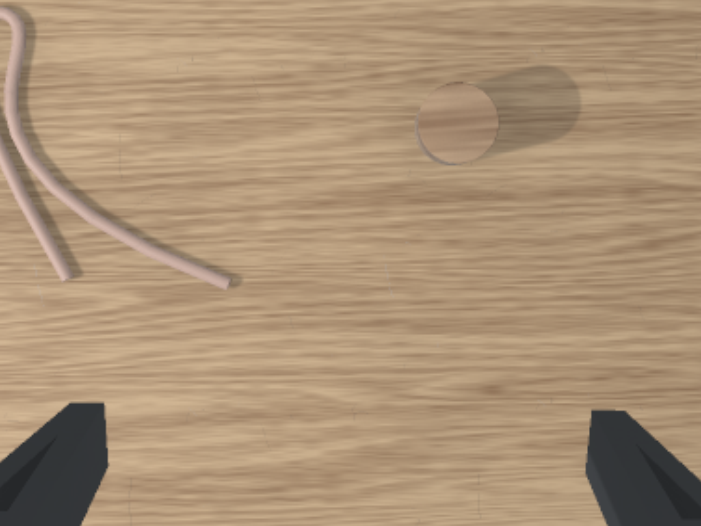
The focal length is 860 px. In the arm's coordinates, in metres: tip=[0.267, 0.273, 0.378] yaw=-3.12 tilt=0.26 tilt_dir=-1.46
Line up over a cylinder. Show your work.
Cylinder: pixel (456, 123)
Going straight down, the gripper lands at: (367, 257)
Offset right in the image: about 0.039 m
Offset up in the image: about 0.065 m
Image right, in the arm's axes = (cos(yaw), sin(yaw)) = (cos(-3.12), sin(-3.12)) = (-1.000, -0.022)
Image up, in the arm's axes = (-sin(yaw), cos(yaw)) = (0.022, -1.000)
Move = offset right * image right + offset up * image up = 0.039 * (-1.000, -0.022) + 0.065 * (0.022, -1.000) = (-0.038, -0.066) m
New position = tip + move = (0.267, 0.273) + (-0.038, -0.066) = (0.229, 0.207) m
Distance to move = sqrt((-0.038)^2 + (-0.066)^2) = 0.076 m
Lined up before the move (within 0.02 m)? 0.076 >= 0.02, so no
